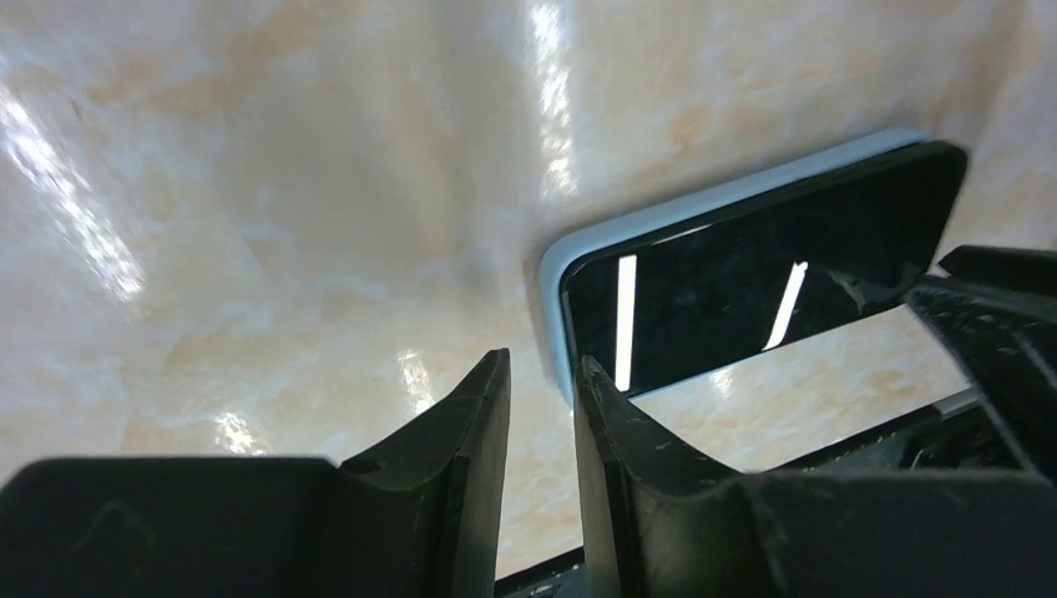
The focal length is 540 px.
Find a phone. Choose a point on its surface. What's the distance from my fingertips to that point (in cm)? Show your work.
Where the fingertips would meet: pixel (537, 369), depth ~ 14.9 cm
Phone: pixel (713, 277), depth ~ 18.2 cm
Ahead = object depth - fingertip depth = 18.2 - 14.9 = 3.3 cm
Right of the fingertips ~ 6.0 cm
Down from the fingertips ~ -2.7 cm
Total distance = sqrt(ahead**2 + right**2 + down**2) = sqrt(3.3**2 + 6.0**2 + (-2.7)**2) = 7.4 cm
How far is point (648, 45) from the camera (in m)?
0.14
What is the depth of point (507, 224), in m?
0.16
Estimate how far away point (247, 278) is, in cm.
14.3
